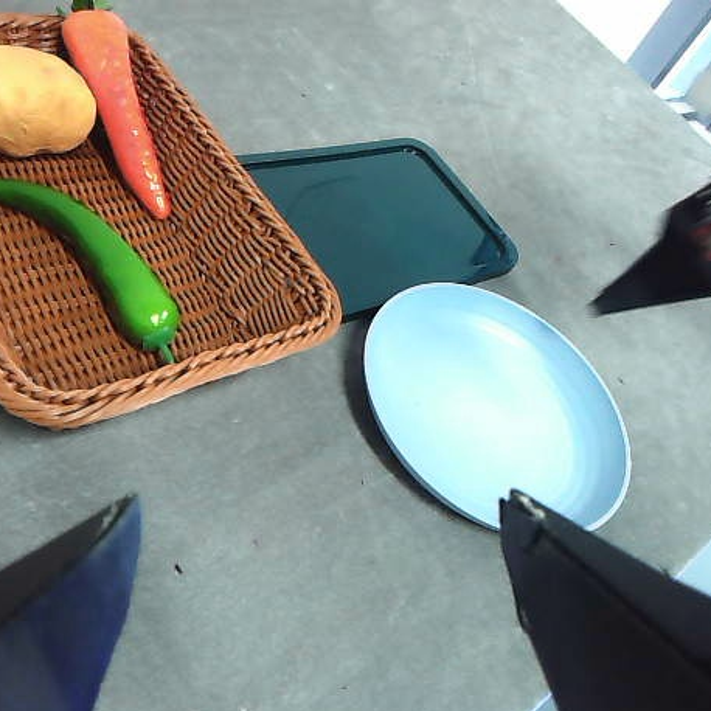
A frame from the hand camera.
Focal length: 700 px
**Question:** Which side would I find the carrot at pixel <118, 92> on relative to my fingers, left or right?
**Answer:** Left, that's it.

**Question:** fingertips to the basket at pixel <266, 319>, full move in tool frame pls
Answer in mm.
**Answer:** Measured from the fingertips in gripper coordinates, the basket at pixel <266, 319> lies 35 mm left, 47 mm down and 297 mm forward.

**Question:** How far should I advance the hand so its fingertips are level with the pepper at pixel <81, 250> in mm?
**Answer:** Approximately 283 mm.

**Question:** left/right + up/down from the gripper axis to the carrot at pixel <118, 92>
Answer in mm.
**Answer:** It's 129 mm left and 82 mm up in the gripper's frame.

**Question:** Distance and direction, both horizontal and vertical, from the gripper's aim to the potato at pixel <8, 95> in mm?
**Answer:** Roughly 179 mm left and 79 mm up.

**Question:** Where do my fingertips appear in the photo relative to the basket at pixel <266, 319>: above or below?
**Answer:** The fingertips appear below the basket at pixel <266, 319> in the photo.

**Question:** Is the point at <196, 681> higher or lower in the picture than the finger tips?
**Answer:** In the picture, the point at <196, 681> appears lower than the finger tips.

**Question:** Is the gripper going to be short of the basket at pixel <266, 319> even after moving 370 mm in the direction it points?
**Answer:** No

